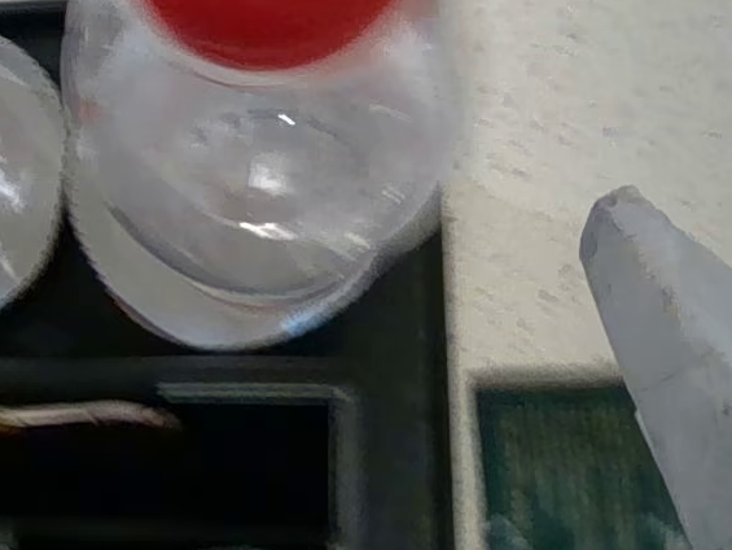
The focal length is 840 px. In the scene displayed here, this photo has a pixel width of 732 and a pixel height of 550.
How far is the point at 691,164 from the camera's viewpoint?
0.268m

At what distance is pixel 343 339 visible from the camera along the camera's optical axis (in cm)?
25.2

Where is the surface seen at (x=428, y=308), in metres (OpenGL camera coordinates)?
(0.017, -0.010, -0.258)

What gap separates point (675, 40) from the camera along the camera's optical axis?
27.0 cm

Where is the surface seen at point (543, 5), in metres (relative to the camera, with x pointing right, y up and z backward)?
(0.052, 0.082, -0.267)

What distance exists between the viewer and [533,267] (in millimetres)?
263

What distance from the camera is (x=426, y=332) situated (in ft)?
0.845

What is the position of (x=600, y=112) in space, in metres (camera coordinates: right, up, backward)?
(0.068, 0.049, -0.267)

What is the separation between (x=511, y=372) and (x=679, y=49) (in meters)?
0.109

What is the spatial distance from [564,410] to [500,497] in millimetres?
32

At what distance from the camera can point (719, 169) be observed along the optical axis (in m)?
0.269

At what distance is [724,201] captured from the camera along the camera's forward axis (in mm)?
269

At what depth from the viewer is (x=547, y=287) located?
262 mm

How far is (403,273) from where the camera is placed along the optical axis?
258 millimetres
